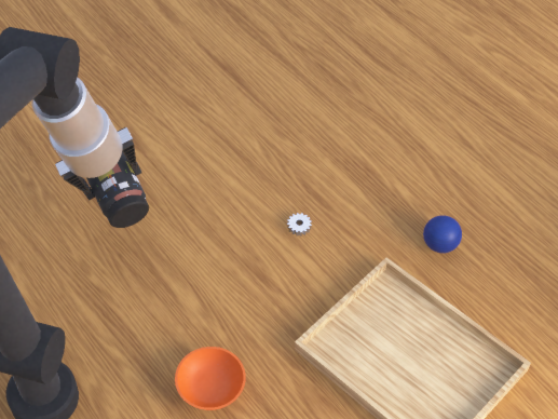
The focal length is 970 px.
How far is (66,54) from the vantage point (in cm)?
103.6

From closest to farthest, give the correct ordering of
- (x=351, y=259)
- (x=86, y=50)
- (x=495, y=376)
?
(x=495, y=376) → (x=351, y=259) → (x=86, y=50)

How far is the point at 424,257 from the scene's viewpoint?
1.385 meters

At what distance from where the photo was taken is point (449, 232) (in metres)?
1.352

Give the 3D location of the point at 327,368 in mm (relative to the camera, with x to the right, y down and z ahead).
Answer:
(62, 204, 1251)

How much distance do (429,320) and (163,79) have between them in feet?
1.978

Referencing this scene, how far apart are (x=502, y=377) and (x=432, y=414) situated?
0.109 m

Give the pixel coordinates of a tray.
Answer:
(412, 361)

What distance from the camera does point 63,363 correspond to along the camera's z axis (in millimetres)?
1237

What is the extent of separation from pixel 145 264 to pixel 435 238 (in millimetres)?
408

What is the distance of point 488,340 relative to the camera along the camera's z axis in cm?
129.0

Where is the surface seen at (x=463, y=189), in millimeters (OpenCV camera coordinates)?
(274, -30, 1462)

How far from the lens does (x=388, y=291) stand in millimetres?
1346

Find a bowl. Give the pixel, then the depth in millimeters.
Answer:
(209,378), 1259 millimeters

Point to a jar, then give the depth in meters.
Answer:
(120, 194), 1.279 meters

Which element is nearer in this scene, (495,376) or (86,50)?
(495,376)

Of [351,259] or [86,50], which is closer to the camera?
[351,259]

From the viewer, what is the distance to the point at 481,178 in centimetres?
147.5

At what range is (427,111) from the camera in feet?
5.112

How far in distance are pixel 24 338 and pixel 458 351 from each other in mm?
566

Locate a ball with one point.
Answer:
[443,233]
